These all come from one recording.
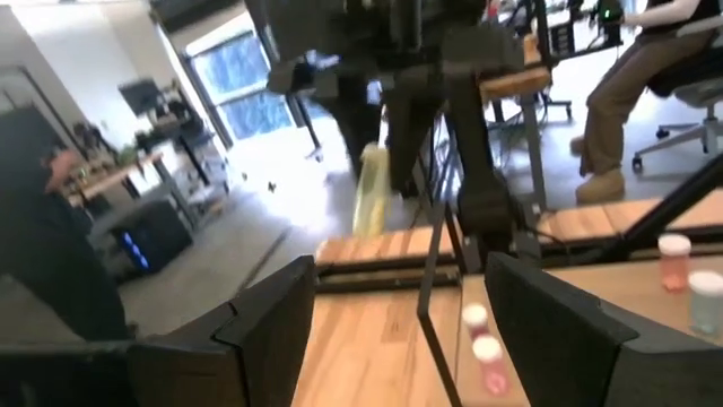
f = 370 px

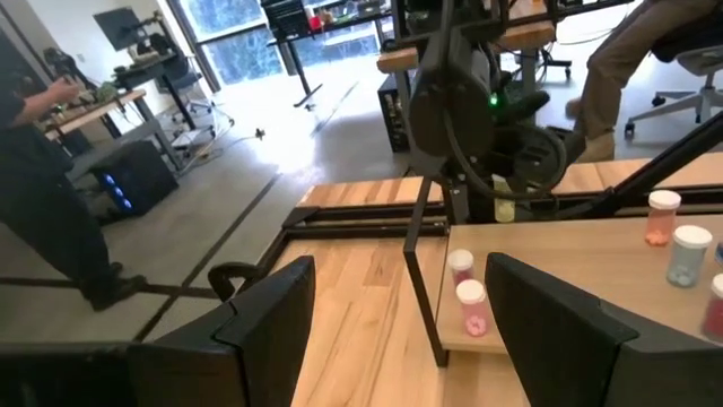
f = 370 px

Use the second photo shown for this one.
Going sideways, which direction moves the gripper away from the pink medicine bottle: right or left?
left
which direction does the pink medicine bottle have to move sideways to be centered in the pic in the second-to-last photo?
left
